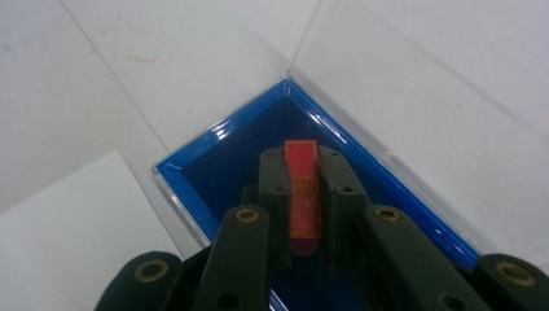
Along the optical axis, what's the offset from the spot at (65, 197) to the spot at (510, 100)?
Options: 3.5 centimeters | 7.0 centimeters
3.5 centimeters

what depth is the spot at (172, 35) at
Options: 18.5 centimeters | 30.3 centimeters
18.5 centimeters

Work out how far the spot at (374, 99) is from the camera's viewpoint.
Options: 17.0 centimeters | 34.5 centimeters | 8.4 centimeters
17.0 centimeters

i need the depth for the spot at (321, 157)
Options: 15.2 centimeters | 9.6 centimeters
9.6 centimeters

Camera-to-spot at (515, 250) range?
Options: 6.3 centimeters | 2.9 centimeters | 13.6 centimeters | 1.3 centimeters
13.6 centimeters

